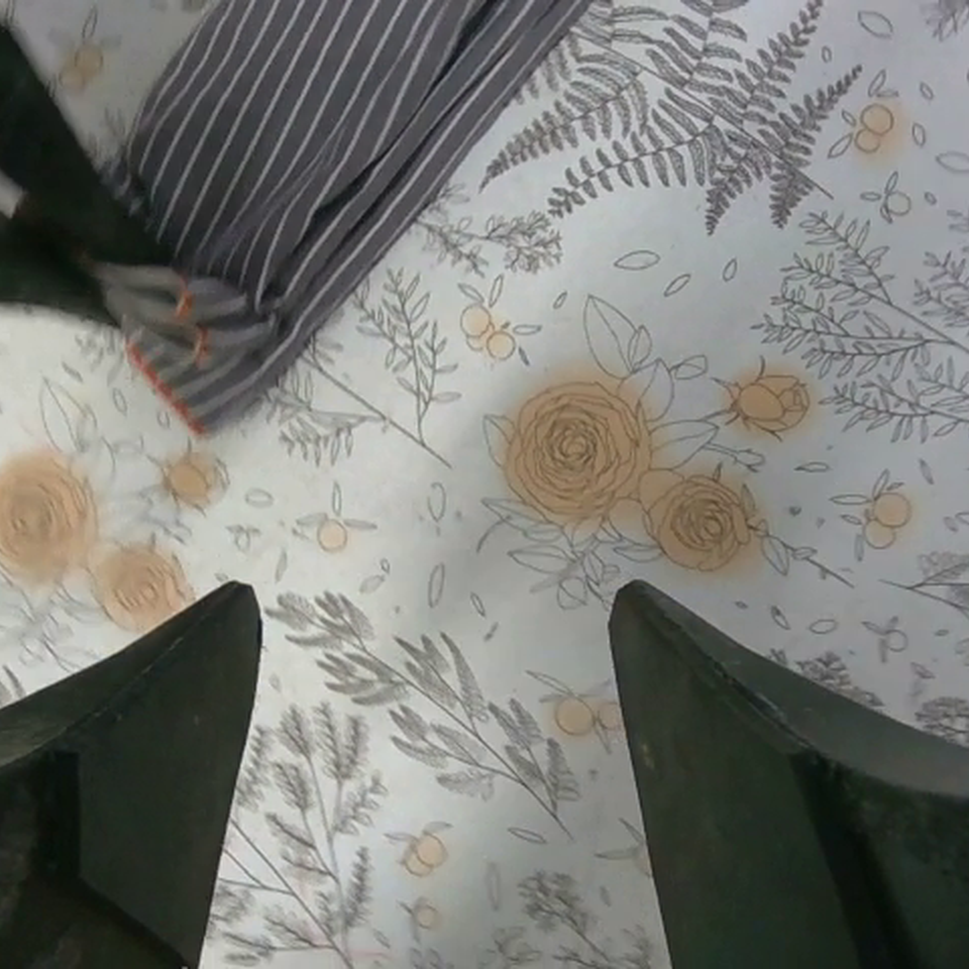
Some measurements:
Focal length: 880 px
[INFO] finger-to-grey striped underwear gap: 18.0 centimetres
